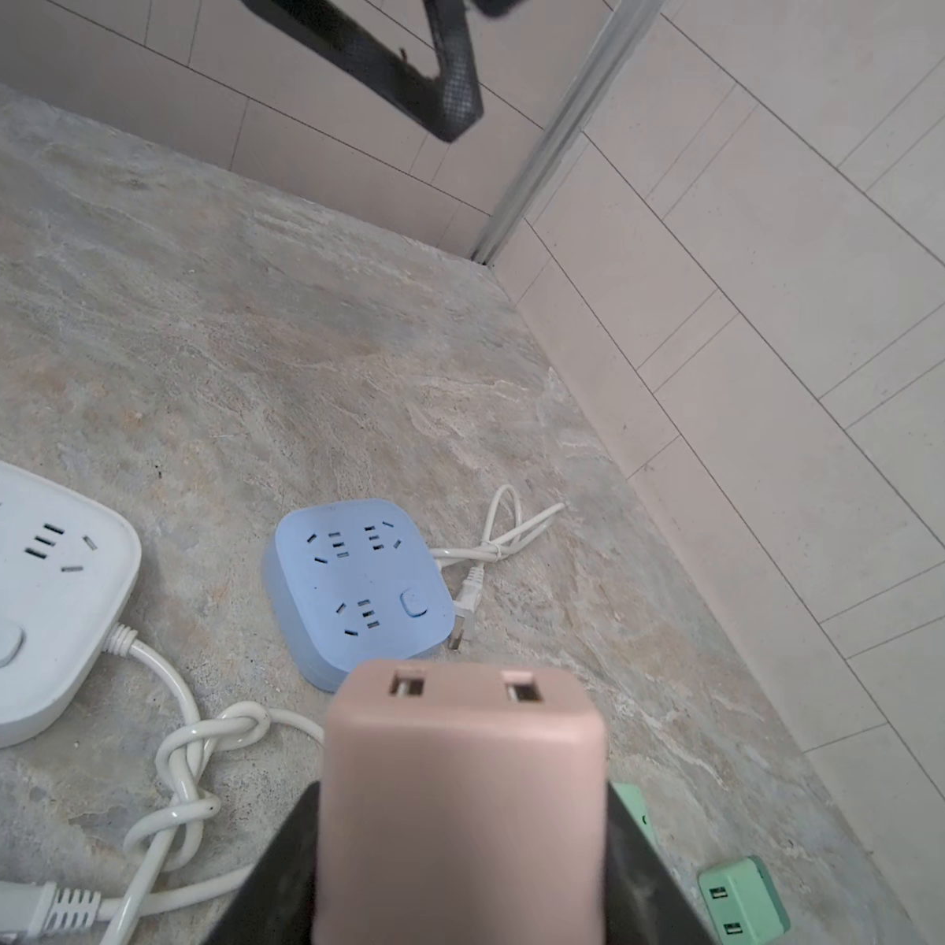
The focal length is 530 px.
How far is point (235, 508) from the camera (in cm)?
31.7
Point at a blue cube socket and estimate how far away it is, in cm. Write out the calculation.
Position in the image: (357, 588)
Edge pixels: (276, 617), (429, 552)
Apparent size = √((429 − 276)² + (617 − 552)²) = 166 px
Real size ≈ 9.9 cm
Depth = focal length × real size / apparent size = 530 × 9.9 / 166 = 31.6 cm
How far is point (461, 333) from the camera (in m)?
0.62
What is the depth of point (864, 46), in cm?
49.7
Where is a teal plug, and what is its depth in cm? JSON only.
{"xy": [740, 897], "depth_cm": 33.8}
